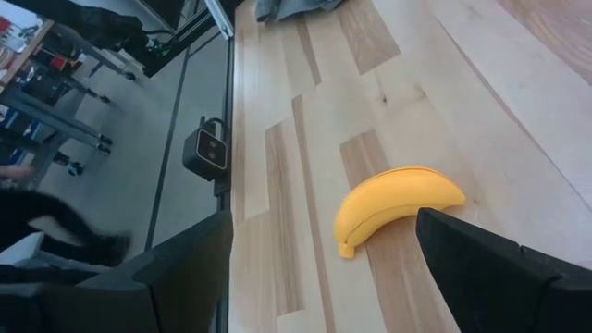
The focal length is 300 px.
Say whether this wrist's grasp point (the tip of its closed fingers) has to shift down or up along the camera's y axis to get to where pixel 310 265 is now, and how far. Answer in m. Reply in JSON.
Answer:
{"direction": "down", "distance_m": 0.063}

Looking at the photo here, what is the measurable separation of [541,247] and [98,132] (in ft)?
12.694

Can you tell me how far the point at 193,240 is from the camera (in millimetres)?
79

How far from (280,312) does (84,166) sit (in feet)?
13.000

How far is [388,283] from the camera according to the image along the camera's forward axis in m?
0.209

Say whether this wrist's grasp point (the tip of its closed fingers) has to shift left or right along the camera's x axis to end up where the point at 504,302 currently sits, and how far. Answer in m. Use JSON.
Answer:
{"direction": "right", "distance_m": 0.036}

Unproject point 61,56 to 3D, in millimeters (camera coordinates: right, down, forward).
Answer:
(-2857, -1351, 3611)

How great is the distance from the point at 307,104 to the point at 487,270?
0.300 m

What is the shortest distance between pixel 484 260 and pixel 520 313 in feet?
0.041

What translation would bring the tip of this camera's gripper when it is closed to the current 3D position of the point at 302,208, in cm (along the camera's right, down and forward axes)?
(-0.4, 2.0, 17.4)

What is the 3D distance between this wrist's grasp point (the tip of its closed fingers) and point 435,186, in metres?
0.122

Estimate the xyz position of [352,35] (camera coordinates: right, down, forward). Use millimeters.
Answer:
(69, -161, 365)

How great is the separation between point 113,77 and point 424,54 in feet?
15.166

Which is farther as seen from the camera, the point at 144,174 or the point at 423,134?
the point at 144,174

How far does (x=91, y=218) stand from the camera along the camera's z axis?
2.643 metres

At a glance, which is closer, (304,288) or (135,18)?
(304,288)

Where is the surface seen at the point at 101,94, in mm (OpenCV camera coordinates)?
(-2474, -927, 3771)

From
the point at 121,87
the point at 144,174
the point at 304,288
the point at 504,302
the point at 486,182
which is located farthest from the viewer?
the point at 121,87

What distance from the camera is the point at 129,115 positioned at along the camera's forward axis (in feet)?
11.025

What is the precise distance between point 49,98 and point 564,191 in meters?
4.275

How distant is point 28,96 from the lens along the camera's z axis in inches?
108.15

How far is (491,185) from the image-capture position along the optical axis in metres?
0.201

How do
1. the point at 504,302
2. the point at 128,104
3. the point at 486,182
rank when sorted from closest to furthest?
the point at 504,302
the point at 486,182
the point at 128,104

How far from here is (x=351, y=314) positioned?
8.40 inches

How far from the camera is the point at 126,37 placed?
26.82 inches

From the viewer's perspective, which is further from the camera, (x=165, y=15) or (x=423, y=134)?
(x=165, y=15)

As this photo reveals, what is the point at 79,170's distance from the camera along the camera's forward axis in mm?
3343
